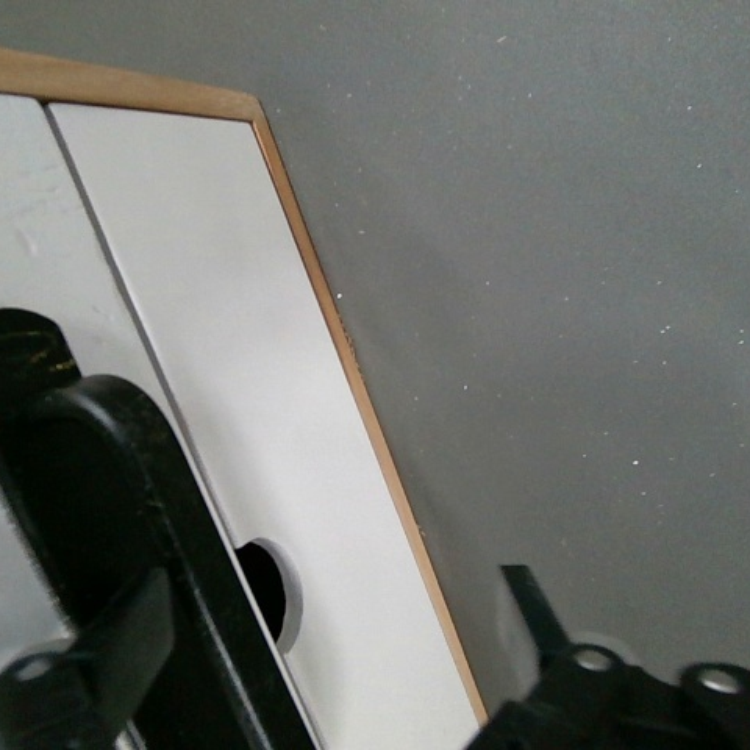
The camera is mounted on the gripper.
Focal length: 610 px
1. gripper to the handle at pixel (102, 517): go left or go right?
left
